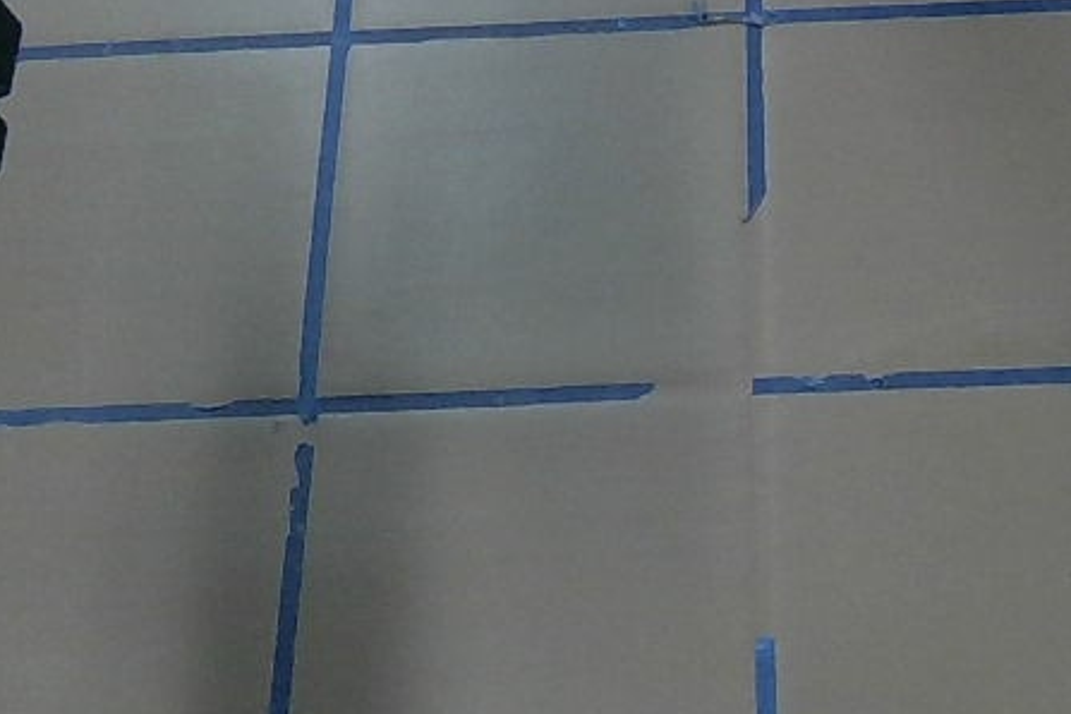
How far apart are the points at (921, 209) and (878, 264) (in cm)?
4.3
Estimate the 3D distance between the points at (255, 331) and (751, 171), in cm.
28.8
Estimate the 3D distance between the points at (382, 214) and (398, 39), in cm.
11.8
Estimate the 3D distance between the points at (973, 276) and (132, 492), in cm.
46.0
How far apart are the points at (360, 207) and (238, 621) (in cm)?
24.8
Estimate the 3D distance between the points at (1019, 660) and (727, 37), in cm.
40.4
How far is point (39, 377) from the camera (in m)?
0.908
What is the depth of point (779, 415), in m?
0.873
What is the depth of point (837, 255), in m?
0.911
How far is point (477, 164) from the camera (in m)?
0.951
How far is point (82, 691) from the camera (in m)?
0.836
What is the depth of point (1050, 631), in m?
0.824
